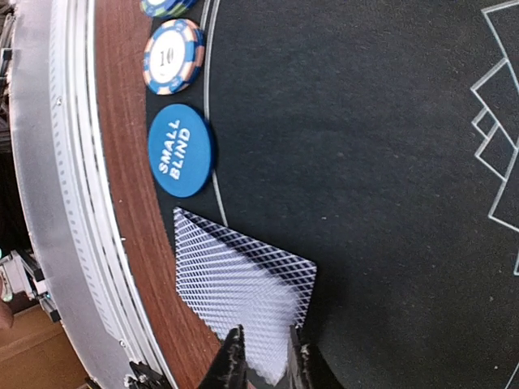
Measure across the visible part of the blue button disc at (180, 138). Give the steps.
Actual span ~ 4.7 cm
Opposite edges: (180, 104), (180, 197)
Span in the image = 197 - 104 = 93 px
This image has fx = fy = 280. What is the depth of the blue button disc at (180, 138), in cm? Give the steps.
Depth = focal length * actual span / span in the image = 280 * 4.7 / 93 = 14.2 cm
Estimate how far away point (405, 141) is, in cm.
8.2
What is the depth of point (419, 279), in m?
0.088
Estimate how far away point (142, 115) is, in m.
0.155
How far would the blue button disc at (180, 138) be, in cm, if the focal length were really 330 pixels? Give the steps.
Depth = focal length * actual span / span in the image = 330 * 4.7 / 93 = 16.7 cm
